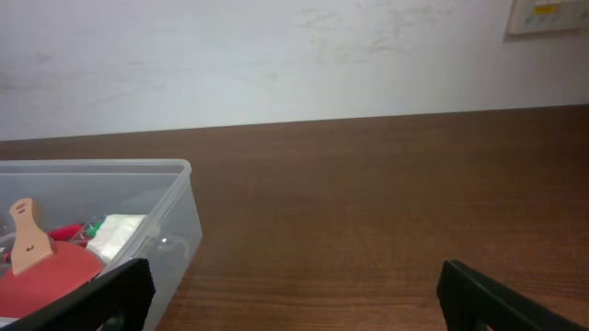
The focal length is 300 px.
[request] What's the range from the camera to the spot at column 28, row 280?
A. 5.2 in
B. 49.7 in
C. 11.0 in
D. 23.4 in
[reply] C. 11.0 in
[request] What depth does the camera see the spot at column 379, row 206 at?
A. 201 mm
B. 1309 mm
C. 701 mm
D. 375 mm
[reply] D. 375 mm
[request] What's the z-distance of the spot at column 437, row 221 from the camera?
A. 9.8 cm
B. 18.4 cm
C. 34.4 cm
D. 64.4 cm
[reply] C. 34.4 cm
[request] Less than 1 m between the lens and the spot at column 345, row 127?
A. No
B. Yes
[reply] B. Yes
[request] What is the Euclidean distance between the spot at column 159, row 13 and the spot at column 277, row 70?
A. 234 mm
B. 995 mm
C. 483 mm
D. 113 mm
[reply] A. 234 mm
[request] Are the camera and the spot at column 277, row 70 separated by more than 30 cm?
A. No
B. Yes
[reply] B. Yes
